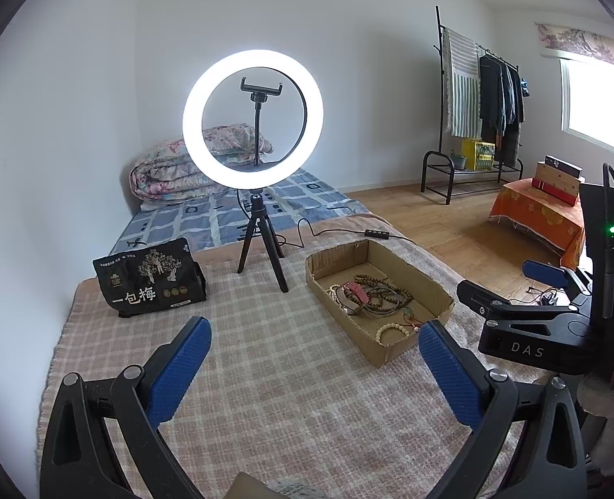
<question>Depth estimate for the surface at (415, 151), please. [feet]</question>
<answer>6.7 feet</answer>
<question>For this photo, is the surface at (387, 236) or the surface at (330, 139) closer to the camera?</question>
<answer>The surface at (387, 236)</answer>
<question>Depth reading at the surface at (279, 436)? [feet]</question>
<answer>0.9 feet</answer>
<question>Please tell me the depth of the surface at (487, 148) as seen from the camera. [feet]</question>
<answer>5.7 feet</answer>
<question>I need to know which of the surface at (437, 301) and the surface at (465, 114) is farther from the camera.</question>
<answer>The surface at (465, 114)</answer>
<question>Quick check: how far is the surface at (415, 151) from the surface at (465, 114)? [feet]</question>
<answer>2.0 feet</answer>
<question>Not the pixel distance, the real one: how far is the surface at (387, 236) from the surface at (487, 148)? [feet]</question>
<answer>6.4 feet</answer>
